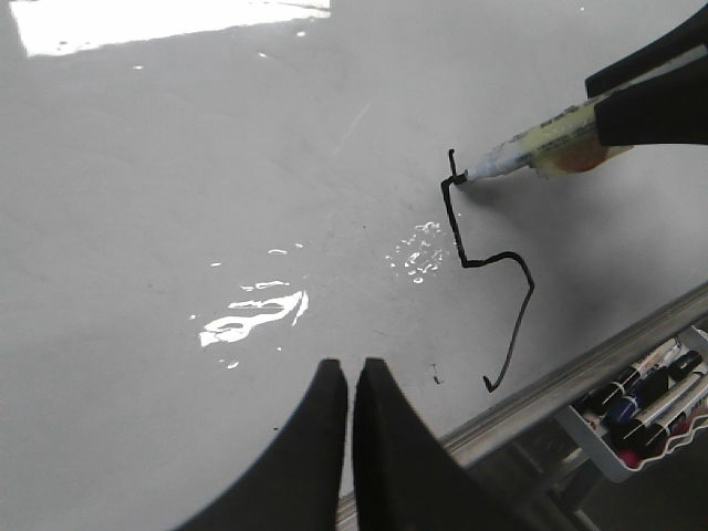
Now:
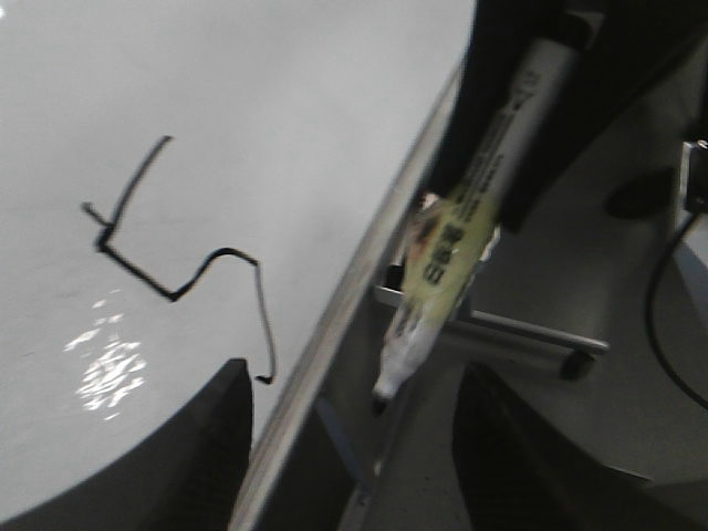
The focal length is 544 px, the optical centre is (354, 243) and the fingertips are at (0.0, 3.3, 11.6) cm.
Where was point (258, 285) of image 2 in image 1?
[523, 304]
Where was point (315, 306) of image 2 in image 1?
[553, 360]
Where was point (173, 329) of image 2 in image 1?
[452, 287]
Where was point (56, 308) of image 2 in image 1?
[396, 209]
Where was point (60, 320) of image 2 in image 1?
[393, 219]
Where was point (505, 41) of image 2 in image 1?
out of view
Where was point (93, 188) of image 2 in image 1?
[463, 144]
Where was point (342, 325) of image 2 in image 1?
[567, 395]
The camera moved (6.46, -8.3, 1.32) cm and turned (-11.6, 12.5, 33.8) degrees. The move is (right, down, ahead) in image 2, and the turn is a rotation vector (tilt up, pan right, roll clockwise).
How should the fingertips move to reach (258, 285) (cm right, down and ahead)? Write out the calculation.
Same point in image 1: (523, 304)
Lens distortion: small
Corrected for the turn = (523, 304) rotated by (11.6, -12.5, -33.8) degrees = (381, 131)
Disparity in y = 131 - 285 = -154 px
Pixels from centre = 131 - 243 = -112 px
Depth = (focal length · move down - pixels from centre · move ahead) / disparity = (544 · (-8.3) - (-112) · 1.32) / (-154) = (-4515.2 - (-147.84)) / (-154) = -4367.36 / (-154) = 28.4 cm
Right of the camera = (x - centre x) · depth / focal length = (258 - 354) · 28.4 / 544 = -5.0 cm
Down from the camera = (y - centre y) · depth / focal length = (285 - 243) · 28.4 / 544 = 2.2 cm
From the fingertips = (right, down, depth) - fingertips = (-5.0, 2.2, 28.4) - (0.0, 3.3, 11.6) = (-5.0, -1.1, 16.8) cm
Is that point where the fingertips would close? no
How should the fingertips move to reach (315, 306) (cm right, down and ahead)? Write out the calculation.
Same point in image 1: (553, 360)
Lens distortion: small
Corrected for the turn = (553, 360) rotated by (11.6, -12.5, -33.8) degrees = (430, 161)
Disparity in y = 161 - 306 = -145 px
Pixels from centre = 161 - 243 = -82 px
Depth = (focal length · move down - pixels from centre · move ahead) / disparity = (544 · (-8.3) - (-82) · 1.32) / (-145) = (-4515.2 - (-108.24)) / (-145) = -4406.96 / (-145) = 30.4 cm
Right of the camera = (x - centre x) · depth / focal length = (315 - 354) · 30.4 / 544 = -2.2 cm
Down from the camera = (y - centre y) · depth / focal length = (306 - 243) · 30.4 / 544 = 3.5 cm
From the fingertips = (right, down, depth) - fingertips = (-2.2, 3.5, 30.4) - (0.0, 3.3, 11.6) = (-2.2, 0.2, 18.8) cm
Is that point where the fingertips would close? no
